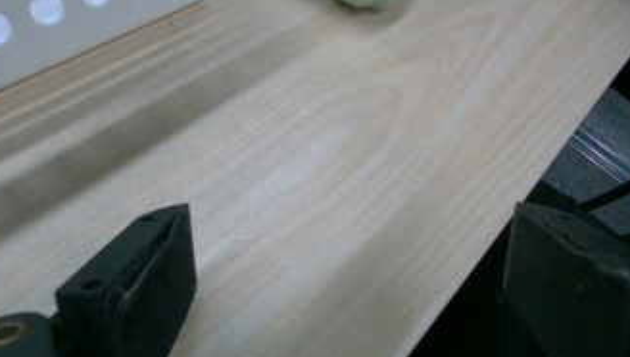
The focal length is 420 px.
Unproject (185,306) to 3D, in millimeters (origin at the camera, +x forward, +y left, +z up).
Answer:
(91, 29, -28)

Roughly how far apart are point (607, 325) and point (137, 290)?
74mm

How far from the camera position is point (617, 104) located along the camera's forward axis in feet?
3.727

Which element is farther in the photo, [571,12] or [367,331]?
[571,12]

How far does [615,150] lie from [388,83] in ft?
3.755

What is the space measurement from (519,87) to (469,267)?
9.3cm

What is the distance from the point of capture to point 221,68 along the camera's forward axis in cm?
15.0

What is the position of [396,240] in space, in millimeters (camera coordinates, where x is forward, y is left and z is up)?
(129, -25, -20)

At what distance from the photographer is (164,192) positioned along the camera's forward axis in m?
0.121

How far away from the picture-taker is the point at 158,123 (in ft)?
0.436

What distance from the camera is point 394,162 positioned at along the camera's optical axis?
0.145 metres

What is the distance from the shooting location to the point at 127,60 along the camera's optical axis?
0.469 ft

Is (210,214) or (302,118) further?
(302,118)

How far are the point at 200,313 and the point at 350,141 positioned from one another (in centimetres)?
7.5

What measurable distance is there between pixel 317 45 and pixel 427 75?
0.046 meters

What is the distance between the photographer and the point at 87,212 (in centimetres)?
11.4

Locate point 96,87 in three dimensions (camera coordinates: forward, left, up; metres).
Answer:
(0.135, 0.070, 0.029)

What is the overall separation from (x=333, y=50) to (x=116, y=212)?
100 mm

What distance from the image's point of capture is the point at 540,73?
0.617 ft

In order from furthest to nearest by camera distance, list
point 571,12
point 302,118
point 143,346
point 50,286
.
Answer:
1. point 571,12
2. point 302,118
3. point 50,286
4. point 143,346

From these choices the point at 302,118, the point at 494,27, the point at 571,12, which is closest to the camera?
the point at 302,118

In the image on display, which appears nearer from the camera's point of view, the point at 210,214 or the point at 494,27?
the point at 210,214

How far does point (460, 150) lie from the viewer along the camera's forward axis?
0.154m
